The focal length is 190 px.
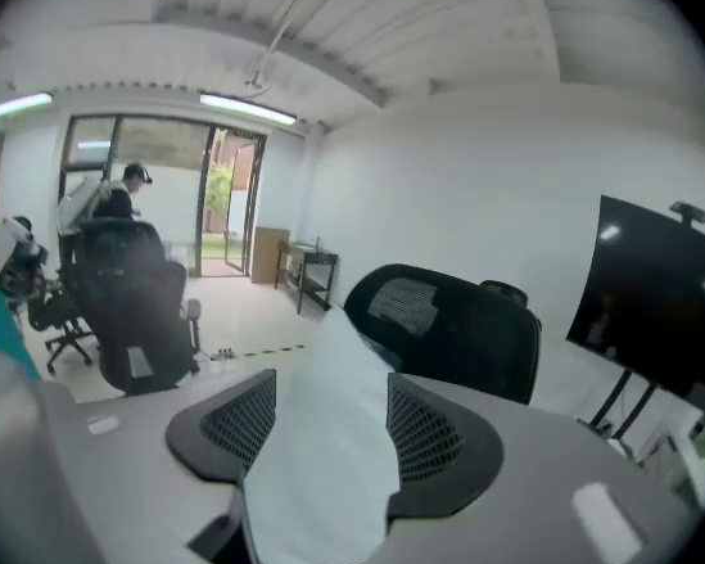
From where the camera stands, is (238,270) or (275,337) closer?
(275,337)

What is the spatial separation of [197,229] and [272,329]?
2.233 m

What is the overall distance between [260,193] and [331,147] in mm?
1365

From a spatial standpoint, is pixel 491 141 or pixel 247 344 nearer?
pixel 491 141

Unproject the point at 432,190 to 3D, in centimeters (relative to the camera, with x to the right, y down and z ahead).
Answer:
(69.0, -77.7, 153.5)

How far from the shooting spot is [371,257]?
2.072 meters

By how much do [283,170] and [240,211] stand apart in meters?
1.061

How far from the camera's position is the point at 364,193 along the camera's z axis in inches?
84.19

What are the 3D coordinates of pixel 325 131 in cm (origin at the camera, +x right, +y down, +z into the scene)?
(-39.7, -248.0, 271.4)

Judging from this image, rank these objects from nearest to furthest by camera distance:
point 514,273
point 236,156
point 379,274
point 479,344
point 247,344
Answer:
point 479,344, point 379,274, point 514,273, point 247,344, point 236,156

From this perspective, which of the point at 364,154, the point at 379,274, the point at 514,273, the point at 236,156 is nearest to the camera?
the point at 379,274

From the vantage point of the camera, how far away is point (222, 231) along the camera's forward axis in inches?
116.43

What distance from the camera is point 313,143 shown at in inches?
108.37

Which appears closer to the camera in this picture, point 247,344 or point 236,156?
point 247,344

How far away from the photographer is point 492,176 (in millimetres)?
1159

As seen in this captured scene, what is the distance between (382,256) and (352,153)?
1461mm

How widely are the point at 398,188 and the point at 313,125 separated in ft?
7.041

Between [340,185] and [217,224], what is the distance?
224.7cm

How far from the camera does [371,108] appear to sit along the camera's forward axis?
1.931m

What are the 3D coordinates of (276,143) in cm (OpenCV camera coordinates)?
(-121.7, -233.3, 268.8)

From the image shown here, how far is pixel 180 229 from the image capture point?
238.9 centimetres

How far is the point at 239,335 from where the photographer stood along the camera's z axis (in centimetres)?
178.9

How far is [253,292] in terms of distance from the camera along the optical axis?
276.1 cm
